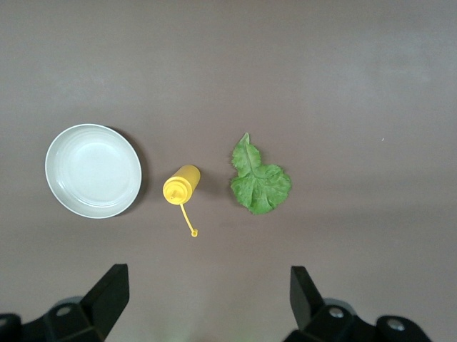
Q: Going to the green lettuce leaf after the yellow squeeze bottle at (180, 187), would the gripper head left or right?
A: right
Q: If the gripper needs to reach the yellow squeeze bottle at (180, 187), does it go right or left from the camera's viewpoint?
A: left
